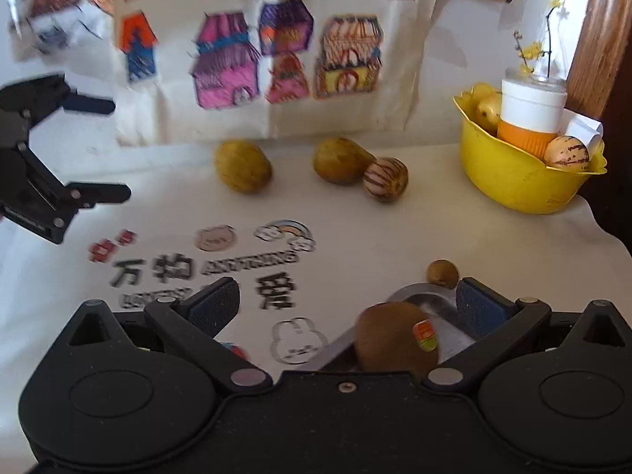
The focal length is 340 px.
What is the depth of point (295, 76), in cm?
35.5
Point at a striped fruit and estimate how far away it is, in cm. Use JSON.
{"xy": [387, 176], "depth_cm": 35.2}
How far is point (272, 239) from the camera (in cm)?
31.7
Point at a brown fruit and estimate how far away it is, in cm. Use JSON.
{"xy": [394, 337], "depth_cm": 19.9}
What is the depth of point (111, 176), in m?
0.35
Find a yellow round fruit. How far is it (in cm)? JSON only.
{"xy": [242, 166], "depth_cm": 33.6}
